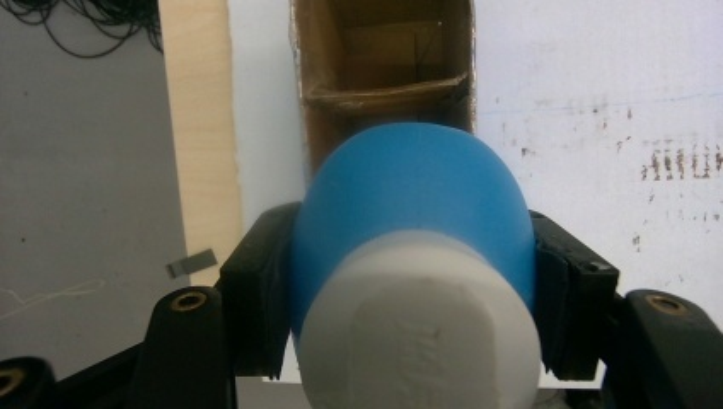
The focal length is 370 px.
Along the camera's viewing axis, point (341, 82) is 32.9 cm out.
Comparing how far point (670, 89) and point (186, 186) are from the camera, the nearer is point (670, 89).
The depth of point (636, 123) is 35.3 cm.
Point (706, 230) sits 35.9 cm from the camera.
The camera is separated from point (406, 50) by 35.9 cm.
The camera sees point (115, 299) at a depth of 111.0 cm.
